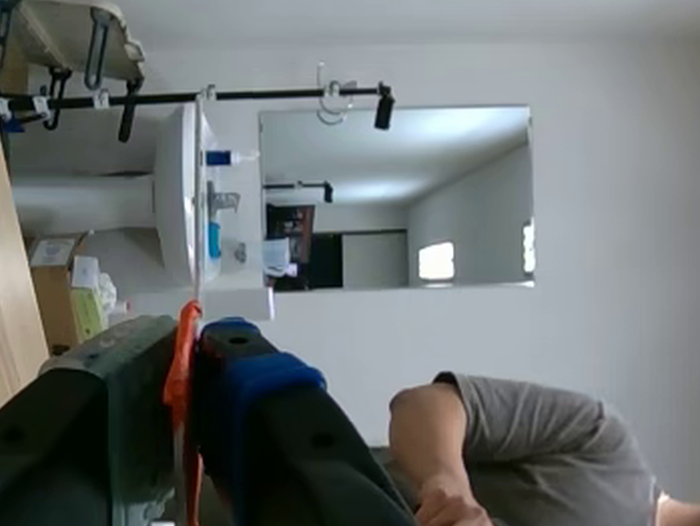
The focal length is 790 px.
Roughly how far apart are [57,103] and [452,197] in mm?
1481

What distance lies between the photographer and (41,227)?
2.203 metres

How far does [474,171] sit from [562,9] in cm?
66.4

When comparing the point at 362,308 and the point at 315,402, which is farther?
the point at 362,308

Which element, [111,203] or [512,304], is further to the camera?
[512,304]

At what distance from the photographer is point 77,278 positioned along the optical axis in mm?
2022

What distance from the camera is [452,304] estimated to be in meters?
2.580

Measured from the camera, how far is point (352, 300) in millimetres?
2557

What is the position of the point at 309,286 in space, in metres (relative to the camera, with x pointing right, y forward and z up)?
(-0.141, 2.681, -0.080)

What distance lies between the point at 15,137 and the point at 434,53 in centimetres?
132.6

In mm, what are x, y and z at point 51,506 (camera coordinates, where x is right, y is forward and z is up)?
(-31, 77, -25)

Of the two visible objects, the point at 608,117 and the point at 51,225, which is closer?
the point at 51,225

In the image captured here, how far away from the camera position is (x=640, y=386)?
2614mm

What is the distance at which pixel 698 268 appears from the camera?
103.60 inches

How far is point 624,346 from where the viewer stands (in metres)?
2.613

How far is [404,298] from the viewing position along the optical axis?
2569mm

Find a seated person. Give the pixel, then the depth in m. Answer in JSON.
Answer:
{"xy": [554, 488], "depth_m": 0.996}

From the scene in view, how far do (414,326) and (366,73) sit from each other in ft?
2.688
